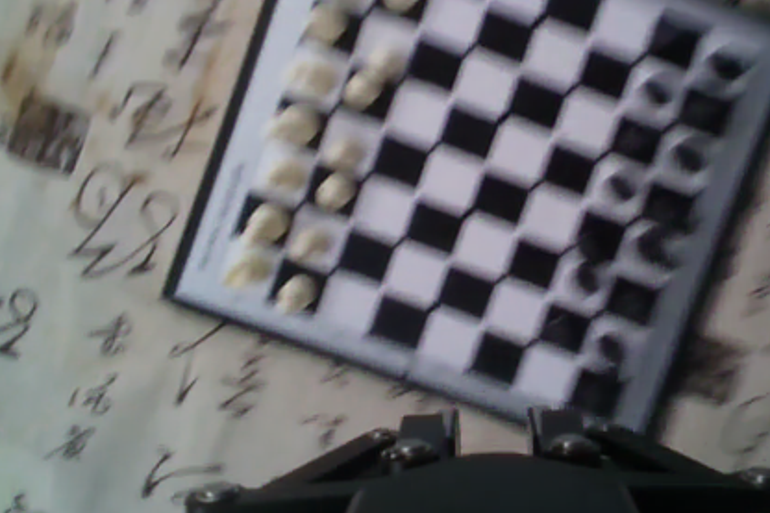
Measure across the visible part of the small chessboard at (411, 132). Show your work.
Actual span ≈ 21.6 cm
Edges: (241, 73), (720, 239)
Apparent span = √((720 − 241)² + (239 − 73)²) = 507 px
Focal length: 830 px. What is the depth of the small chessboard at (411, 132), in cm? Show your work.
Depth = focal length × actual span ÷ apparent span = 830 × 21.6 ÷ 507 = 35.4 cm
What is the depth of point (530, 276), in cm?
36.1
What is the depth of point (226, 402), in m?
0.376
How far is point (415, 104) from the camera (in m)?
0.354
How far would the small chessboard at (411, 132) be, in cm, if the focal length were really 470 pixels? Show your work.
Depth = focal length × actual span ÷ apparent span = 470 × 21.6 ÷ 507 = 20.0 cm
